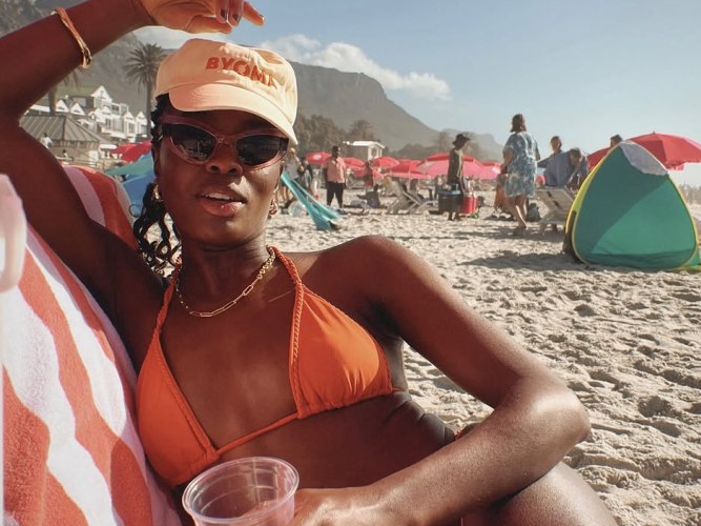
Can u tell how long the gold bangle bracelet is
approximately 7.1 centimetres

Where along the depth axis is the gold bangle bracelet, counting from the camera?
approximately 72.0 centimetres

